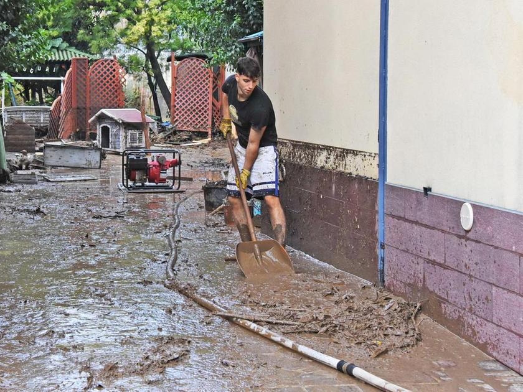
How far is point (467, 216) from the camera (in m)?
4.156
